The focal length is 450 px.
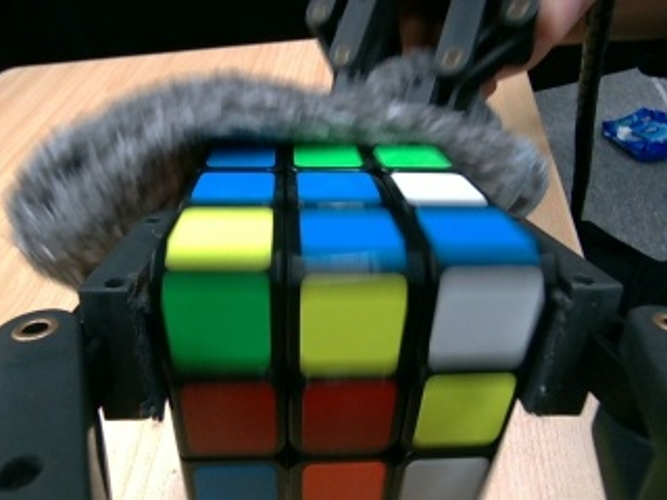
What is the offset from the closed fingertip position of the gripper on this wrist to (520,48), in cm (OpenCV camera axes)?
(5.3, -6.0, 2.3)

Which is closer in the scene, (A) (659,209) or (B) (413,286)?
(B) (413,286)

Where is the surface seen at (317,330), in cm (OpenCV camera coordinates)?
(-0.3, 1.2, 6.9)

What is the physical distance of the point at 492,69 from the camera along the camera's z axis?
13.8 cm

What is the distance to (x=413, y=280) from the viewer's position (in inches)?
2.61

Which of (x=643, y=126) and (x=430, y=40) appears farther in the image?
(x=643, y=126)

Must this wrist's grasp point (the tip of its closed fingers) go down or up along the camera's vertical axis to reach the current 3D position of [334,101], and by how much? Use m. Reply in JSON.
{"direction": "up", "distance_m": 0.041}

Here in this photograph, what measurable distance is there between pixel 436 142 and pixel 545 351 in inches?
2.47

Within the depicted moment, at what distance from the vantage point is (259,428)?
0.254ft

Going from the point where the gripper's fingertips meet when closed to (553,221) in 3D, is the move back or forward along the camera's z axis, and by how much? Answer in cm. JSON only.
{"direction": "forward", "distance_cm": 16.8}

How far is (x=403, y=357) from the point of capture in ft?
0.24

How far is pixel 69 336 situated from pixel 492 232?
68 mm

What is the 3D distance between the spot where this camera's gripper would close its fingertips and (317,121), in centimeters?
3.5

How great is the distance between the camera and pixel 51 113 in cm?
44.8

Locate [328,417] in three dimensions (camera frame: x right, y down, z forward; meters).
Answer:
(-0.001, 0.029, 0.077)

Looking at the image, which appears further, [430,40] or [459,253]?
[430,40]

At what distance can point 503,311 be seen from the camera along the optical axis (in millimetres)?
71

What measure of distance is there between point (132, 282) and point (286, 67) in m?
0.43

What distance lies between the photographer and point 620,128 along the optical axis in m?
1.32

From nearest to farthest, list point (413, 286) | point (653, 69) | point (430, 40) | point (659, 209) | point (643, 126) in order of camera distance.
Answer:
1. point (413, 286)
2. point (430, 40)
3. point (653, 69)
4. point (659, 209)
5. point (643, 126)

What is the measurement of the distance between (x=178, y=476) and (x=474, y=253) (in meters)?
0.19

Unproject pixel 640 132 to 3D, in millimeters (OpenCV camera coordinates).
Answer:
(833, -321, 1292)

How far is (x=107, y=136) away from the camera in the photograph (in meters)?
0.11

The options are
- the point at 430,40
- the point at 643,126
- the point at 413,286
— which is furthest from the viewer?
the point at 643,126

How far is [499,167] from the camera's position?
0.401ft

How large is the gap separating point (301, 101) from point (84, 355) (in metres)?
0.08

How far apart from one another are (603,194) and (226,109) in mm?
1312
